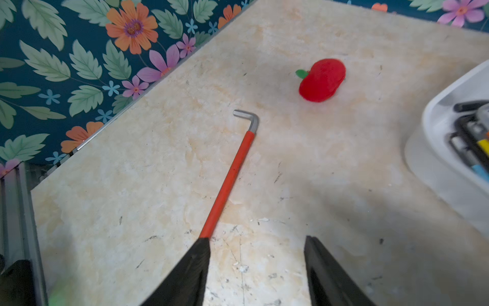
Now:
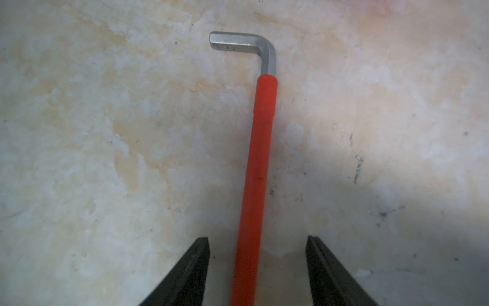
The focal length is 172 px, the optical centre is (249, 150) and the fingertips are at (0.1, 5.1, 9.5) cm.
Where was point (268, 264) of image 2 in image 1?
[229, 206]
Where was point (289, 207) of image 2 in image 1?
[244, 186]
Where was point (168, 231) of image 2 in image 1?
[197, 184]
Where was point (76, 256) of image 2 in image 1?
[163, 185]
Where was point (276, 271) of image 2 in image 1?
[231, 209]
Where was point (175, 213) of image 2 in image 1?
[201, 178]
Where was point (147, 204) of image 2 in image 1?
[192, 172]
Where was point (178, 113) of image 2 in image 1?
[213, 140]
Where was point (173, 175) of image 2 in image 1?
[204, 163]
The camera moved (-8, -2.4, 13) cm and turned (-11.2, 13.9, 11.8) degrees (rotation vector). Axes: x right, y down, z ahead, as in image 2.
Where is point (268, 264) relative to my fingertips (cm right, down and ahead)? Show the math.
In image 1: (229, 206)
Lens distortion: small
With the camera's turn undone = (229, 206) rotated by (11.2, -13.9, -11.8) degrees = (196, 180)
Shift in y = 180 − 264 = -84 px
Pixels from centre = 180 − 150 = 30 px
Depth = (focal length × move down − pixels from centre × move ahead) / shift = (172 × (-2.4) − 30 × 13) / (-84) = (-412.8 − 390) / (-84) = -802.8 / (-84) = 9.6 cm
Right of the camera ≈ 1.0 cm
Down from the camera ≈ 5.9 cm
From the fingertips = (right, down, depth) − fingertips = (1.0, 5.9, 9.6) − (0.1, 5.1, 9.5) = (0.9, 0.8, 0.1) cm
Between the fingers? yes
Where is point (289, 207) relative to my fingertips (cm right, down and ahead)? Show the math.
In image 1: (244, 186)
Lens distortion: small
With the camera's turn undone = (244, 186) rotated by (11.2, -13.9, -11.8) degrees = (206, 157)
Shift in x = 206 − 289 = -83 px
Pixels from centre = 206 − 249 = -43 px
Depth = (focal length × move right − pixels from centre × move ahead) / shift = (172 × (-8) − (-43) × 13) / (-83) = (-1376 − (-559)) / (-83) = -817 / (-83) = 9.8 cm
Right of the camera ≈ 2.3 cm
Down from the camera ≈ 3.1 cm
From the fingertips = (right, down, depth) − fingertips = (2.3, 3.1, 9.8) − (0.1, 5.1, 9.5) = (2.2, -2.0, 0.3) cm
Between the fingers? maybe
